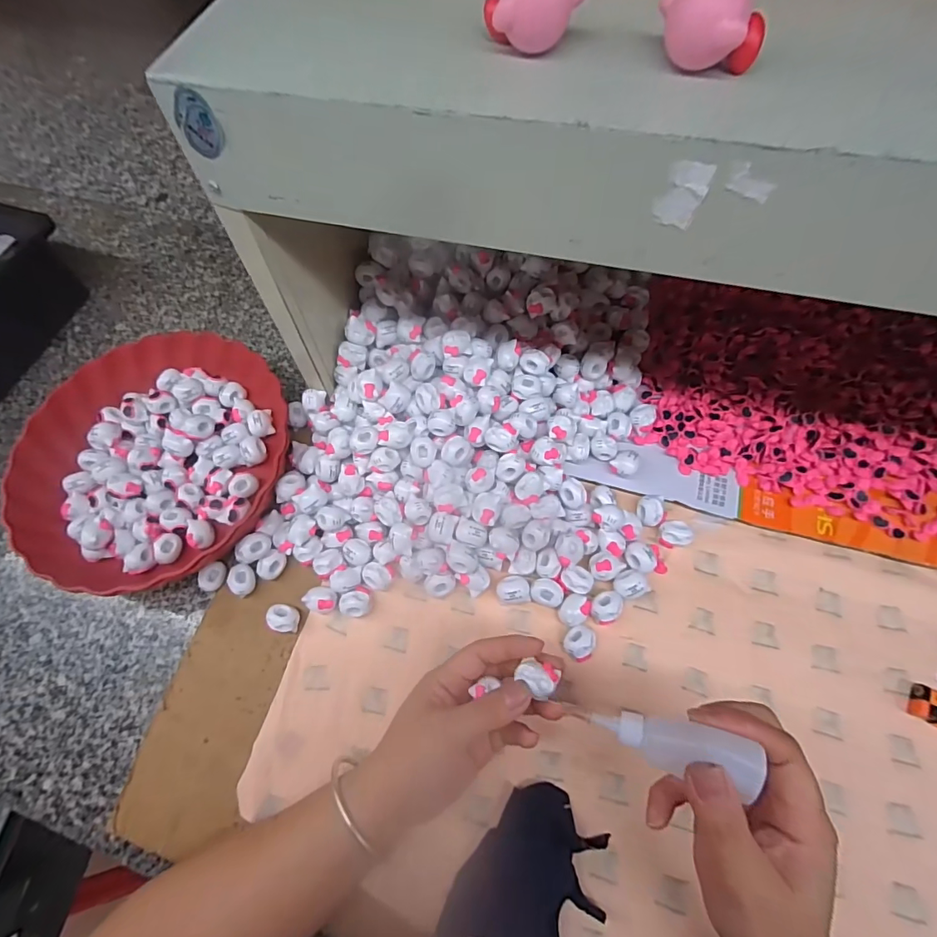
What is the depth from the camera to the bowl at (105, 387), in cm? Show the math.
Edges: (5, 466), (285, 466)
Actual size across the line of sight ≈ 25.7 cm
Size in the image = 285 - 5 = 280 px
Focal length ≈ 470 px
Distance = focal length * actual size / size in the image = 470 * 25.7 / 280 = 43.1 cm
